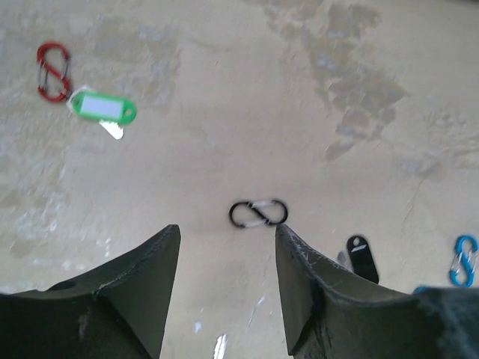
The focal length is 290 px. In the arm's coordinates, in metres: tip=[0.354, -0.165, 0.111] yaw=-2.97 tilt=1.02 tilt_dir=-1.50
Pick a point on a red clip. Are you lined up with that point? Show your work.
Red clip: at (47, 46)
Going straight down, the gripper lands at: (212, 232)
Error right in the image ~ -0.140 m
Error up in the image ~ 0.149 m
Image right, in the arm's axes = (cos(yaw), sin(yaw)) = (cos(-2.97), sin(-2.97)) = (-0.985, -0.171)
Image up, in the arm's axes = (-sin(yaw), cos(yaw)) = (0.171, -0.985)
Move = error right * image right + error up * image up = -0.140 * (-0.985, -0.171) + 0.149 * (0.171, -0.985) = (0.163, -0.123) m
New position = tip + move = (0.354, -0.165) + (0.163, -0.123) = (0.517, -0.288) m
Distance to move = sqrt(0.163**2 + (-0.123)**2) = 0.204 m
Lined up (within 0.02 m)? 0.204 >= 0.02, so no
